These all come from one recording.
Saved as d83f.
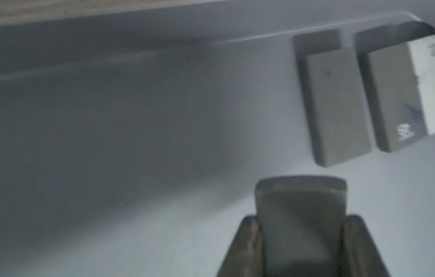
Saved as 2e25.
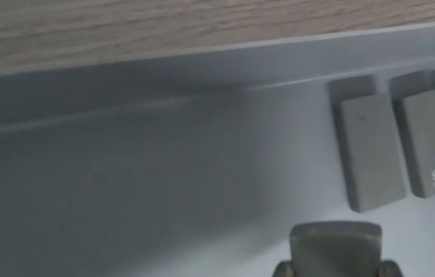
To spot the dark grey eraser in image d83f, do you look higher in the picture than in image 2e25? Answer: yes
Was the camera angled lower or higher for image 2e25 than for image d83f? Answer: higher
